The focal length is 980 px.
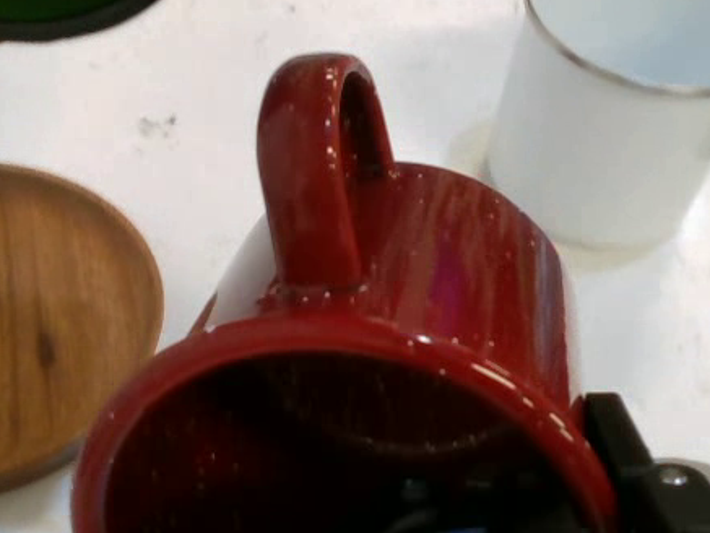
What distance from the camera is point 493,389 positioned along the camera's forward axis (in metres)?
0.131

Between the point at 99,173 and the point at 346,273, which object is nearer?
the point at 346,273

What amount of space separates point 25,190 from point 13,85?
0.091 meters

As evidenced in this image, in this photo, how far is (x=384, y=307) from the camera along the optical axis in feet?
0.438

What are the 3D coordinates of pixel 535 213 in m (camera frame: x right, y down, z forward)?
(0.082, -0.024, 0.446)

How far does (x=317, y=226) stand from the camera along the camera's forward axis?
5.28 inches

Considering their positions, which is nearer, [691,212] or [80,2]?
[80,2]

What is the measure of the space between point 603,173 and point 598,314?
61 mm

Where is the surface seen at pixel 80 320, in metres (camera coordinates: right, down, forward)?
(-0.102, 0.020, 0.374)

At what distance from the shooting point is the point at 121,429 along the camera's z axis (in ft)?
0.466

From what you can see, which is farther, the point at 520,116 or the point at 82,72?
the point at 82,72

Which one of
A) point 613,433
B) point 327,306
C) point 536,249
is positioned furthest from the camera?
point 536,249

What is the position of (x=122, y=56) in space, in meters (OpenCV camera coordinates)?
(-0.116, -0.105, 0.502)

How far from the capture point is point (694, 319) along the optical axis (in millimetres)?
426

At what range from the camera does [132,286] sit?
1.269 ft

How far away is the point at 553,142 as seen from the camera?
0.414 m

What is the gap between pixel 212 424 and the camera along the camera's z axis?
187mm

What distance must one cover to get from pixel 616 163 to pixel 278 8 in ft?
0.746

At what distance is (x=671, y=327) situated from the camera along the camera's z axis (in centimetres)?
42.2

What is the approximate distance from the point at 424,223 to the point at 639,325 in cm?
28.1

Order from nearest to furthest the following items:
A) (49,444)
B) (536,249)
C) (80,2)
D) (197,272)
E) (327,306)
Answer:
(327,306), (536,249), (80,2), (49,444), (197,272)

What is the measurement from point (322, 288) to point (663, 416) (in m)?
0.289

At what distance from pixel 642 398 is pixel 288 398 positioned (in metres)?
0.230
